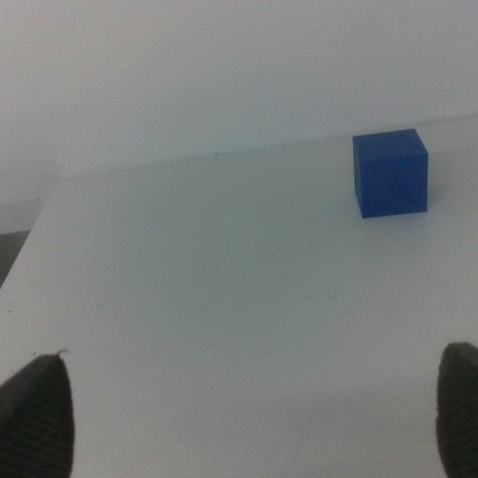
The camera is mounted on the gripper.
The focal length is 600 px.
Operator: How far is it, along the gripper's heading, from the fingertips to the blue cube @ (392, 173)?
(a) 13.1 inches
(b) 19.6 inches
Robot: (a)
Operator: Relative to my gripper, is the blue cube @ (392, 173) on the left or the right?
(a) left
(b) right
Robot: (b)
